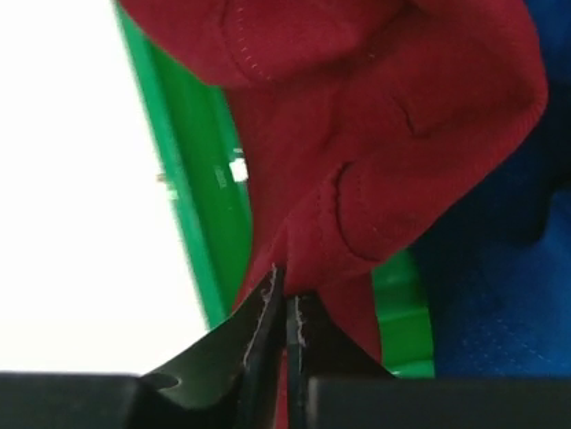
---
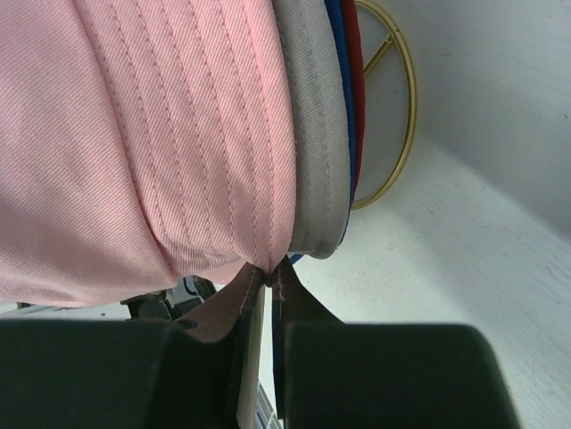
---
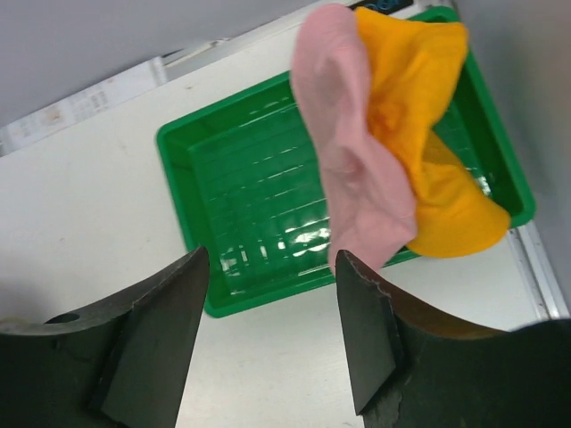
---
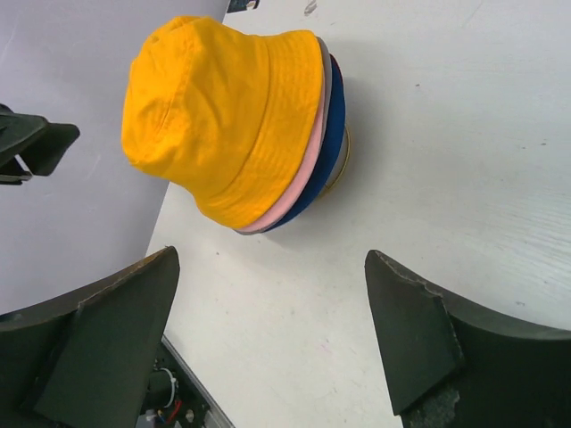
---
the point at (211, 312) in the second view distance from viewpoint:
8.2 centimetres.
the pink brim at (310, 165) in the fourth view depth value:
33.8 centimetres.
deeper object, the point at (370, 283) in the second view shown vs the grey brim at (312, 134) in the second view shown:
The point at (370, 283) in the second view shown.
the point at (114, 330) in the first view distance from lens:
33.2 centimetres.
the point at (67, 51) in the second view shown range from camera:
9.6 centimetres.
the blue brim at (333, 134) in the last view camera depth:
34.9 centimetres.
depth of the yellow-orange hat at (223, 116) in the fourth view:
30.3 centimetres.
